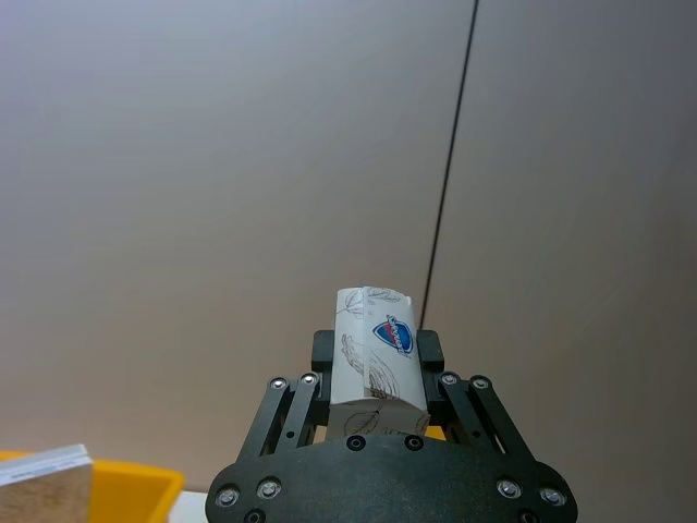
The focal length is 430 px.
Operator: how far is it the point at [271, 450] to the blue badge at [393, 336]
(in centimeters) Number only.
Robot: 5.9
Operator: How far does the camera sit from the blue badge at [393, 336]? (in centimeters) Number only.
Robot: 16.2
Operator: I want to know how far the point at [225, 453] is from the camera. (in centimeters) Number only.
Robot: 47.3
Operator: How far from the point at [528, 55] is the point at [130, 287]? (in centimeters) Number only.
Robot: 49.0
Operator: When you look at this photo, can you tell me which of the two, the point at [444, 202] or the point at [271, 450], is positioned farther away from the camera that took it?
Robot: point at [444, 202]
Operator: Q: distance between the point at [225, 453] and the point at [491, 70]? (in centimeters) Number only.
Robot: 50.9
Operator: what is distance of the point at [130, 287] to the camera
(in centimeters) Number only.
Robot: 44.7
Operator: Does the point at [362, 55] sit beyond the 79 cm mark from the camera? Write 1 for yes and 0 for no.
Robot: 0
